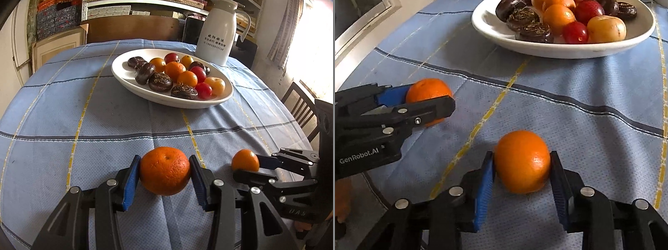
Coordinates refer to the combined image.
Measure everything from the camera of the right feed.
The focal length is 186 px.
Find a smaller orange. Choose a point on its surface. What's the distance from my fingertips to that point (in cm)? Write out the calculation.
Where the fingertips would meet: at (524, 161), depth ≈ 12.9 cm
Smaller orange: at (523, 165), depth ≈ 10.0 cm
Forward = object depth − fingertip depth = 10.0 − 12.9 = -2.9 cm
Right of the fingertips ≈ -0.1 cm
Down from the fingertips ≈ -0.6 cm
Distance = √(forward² + right² + down²) = √((-2.9)² + (-0.1)² + (-0.6)²) = 3.0 cm
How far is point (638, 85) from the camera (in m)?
0.158
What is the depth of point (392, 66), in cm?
26.7
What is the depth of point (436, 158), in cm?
14.4
